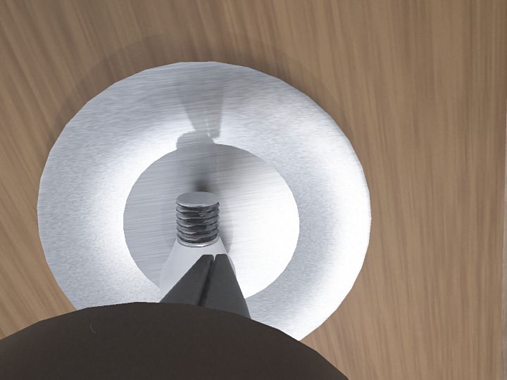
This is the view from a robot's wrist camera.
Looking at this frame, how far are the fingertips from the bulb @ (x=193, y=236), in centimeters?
It's 2.5 centimeters.
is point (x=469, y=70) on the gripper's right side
yes
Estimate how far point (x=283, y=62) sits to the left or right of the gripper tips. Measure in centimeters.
For point (x=283, y=62): 4.0 centimeters to the right.
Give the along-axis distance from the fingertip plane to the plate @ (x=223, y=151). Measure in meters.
About 0.050 meters along the axis.
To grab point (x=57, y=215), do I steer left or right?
Should be left.
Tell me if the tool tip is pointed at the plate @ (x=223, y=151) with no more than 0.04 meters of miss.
no
